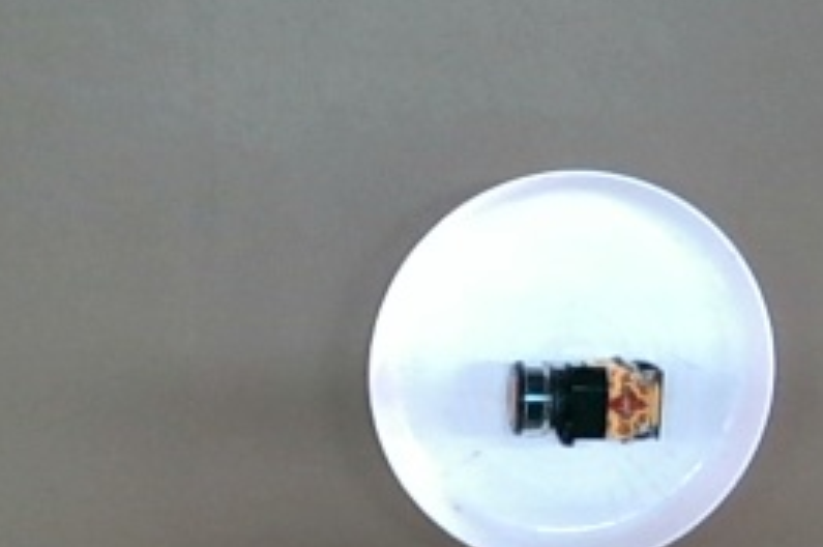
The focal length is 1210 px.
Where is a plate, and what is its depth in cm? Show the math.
Location: (560, 268)
Edge pixels: (371, 371), (771, 371)
Size in the image = 771 − 371 = 400 px
True size ≈ 18.4 cm
Depth = focal length × true size ÷ size in the image = 1210 × 18.4 ÷ 400 = 55.7 cm
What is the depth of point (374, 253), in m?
0.56
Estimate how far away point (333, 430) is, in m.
0.57
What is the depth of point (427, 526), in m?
0.58
